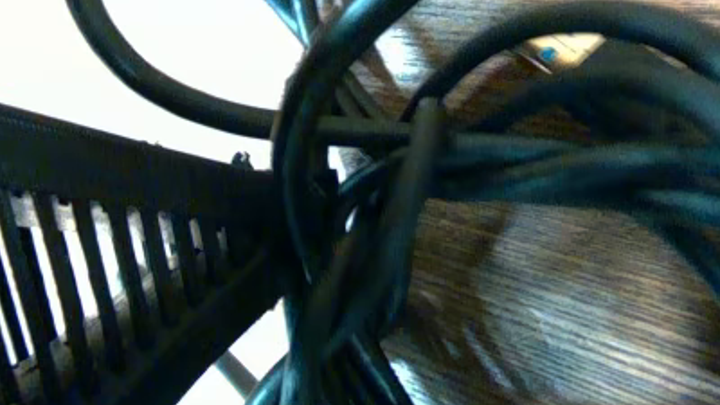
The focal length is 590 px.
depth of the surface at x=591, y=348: 11.4 cm.
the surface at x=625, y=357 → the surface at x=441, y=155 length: 5.4 cm.
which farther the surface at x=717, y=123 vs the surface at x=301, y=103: The surface at x=301, y=103.
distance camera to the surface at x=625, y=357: 11.0 cm.
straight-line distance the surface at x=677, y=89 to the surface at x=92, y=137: 8.2 cm.
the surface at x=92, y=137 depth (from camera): 8.1 cm.
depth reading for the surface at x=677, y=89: 8.2 cm.
